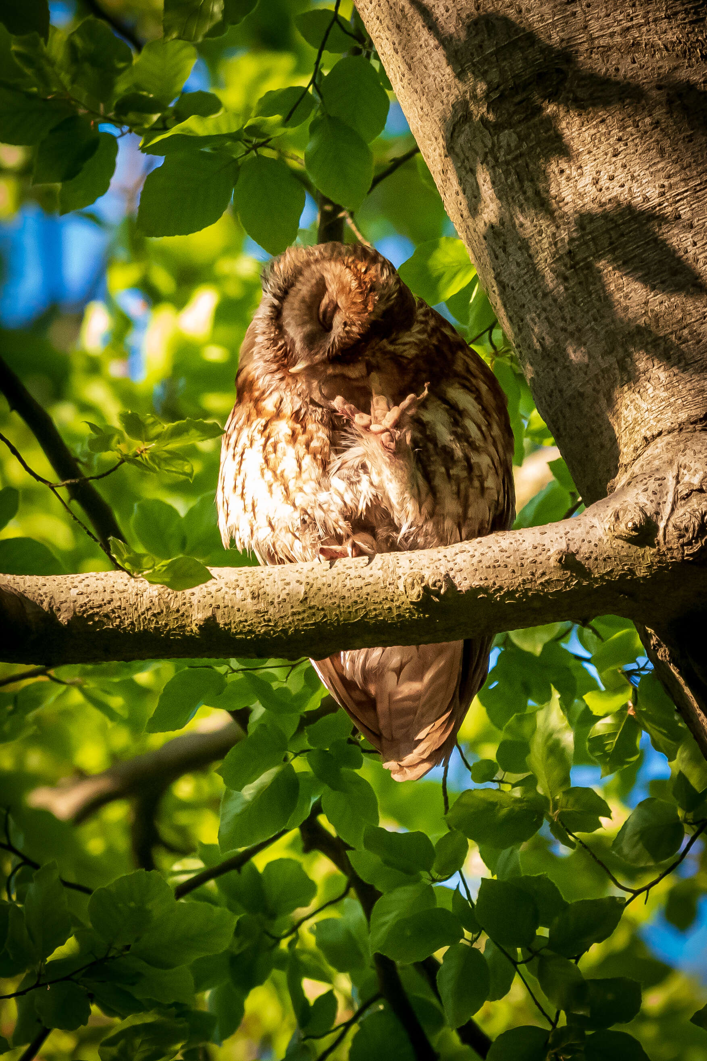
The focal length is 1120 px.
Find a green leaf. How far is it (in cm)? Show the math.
Position in the image: (551, 750)
Endpoints: (551, 807), (553, 692)
Size in the image = √((553 − 551)² + (807 − 692)²) = 115 px
Actual size ≈ 7.1 cm
Depth = focal length × actual size / size in the image = 1120 × 7.1 / 115 = 69.1 cm
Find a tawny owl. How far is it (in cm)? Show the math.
Position in the image: (365, 468)
Endpoints: (327, 243), (425, 769)
Size in the image = √((425 − 327)² + (769 − 243)²) = 535 px
Actual size ≈ 38.9 cm
Depth = focal length × actual size / size in the image = 1120 × 38.9 / 535 = 81.4 cm
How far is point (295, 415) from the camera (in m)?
0.813
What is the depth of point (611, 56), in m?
0.668
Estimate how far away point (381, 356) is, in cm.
78.8
